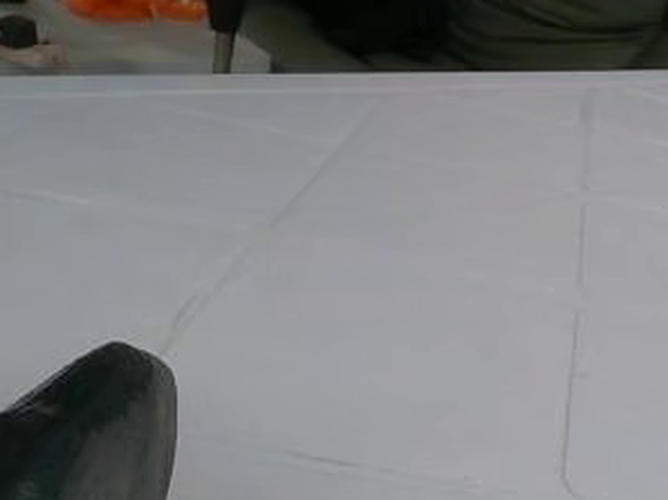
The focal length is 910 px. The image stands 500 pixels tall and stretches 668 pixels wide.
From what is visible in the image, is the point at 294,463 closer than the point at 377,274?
Yes

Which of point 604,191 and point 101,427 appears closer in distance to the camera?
point 101,427

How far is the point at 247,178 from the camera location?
0.357 m

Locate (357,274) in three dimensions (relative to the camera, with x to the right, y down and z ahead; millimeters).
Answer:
(8, 8, 299)

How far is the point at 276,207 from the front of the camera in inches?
13.23

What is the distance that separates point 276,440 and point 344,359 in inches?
1.68

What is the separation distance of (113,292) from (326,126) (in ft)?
0.603

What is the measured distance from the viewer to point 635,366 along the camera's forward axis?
0.274 m

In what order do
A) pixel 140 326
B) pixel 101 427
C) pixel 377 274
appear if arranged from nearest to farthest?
pixel 101 427 → pixel 140 326 → pixel 377 274

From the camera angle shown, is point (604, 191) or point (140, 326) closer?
point (140, 326)

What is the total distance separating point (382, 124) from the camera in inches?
17.41

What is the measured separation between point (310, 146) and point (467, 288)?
0.124 metres

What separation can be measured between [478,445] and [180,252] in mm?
118

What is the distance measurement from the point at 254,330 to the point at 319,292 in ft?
0.106

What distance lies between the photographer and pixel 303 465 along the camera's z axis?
0.209 metres

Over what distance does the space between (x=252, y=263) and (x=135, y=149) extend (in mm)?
94

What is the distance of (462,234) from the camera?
1.127 ft

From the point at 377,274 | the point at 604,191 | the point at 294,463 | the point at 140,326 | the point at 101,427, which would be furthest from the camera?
the point at 604,191

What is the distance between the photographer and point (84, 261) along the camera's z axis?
10.97 inches

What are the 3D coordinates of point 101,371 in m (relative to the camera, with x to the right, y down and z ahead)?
(-0.023, 0.012, 0.091)

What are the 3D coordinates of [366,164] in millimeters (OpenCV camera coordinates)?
(14, -35, 392)

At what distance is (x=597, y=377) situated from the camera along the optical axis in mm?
265

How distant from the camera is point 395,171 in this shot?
15.36 inches
